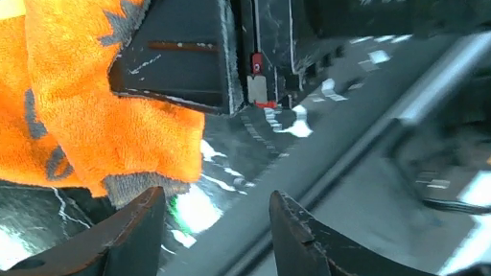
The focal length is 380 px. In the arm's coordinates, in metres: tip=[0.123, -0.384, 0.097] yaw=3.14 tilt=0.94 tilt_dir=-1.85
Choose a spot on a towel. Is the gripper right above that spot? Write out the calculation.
Towel: pixel (30, 57)
Where the gripper would land: (193, 195)
Gap right in the image ≈ -0.074 m
Gap up in the image ≈ 0.064 m
Image right, in the arm's axes = (cos(yaw), sin(yaw)) = (cos(3.14), sin(3.14)) = (-1.000, 0.002)
Image up, in the arm's axes = (-sin(yaw), cos(yaw)) = (-0.002, -1.000)
Move = gap right × image right + gap up × image up = -0.074 × (-1.000, 0.002) + 0.064 × (-0.002, -1.000) = (0.074, -0.064) m
New position = tip + move = (0.123, -0.384) + (0.074, -0.064) = (0.197, -0.448) m
Distance to move = √(0.074² + (-0.064)²) = 0.098 m
Lined up (within 0.02 m)? 0.098 ≥ 0.02, so no
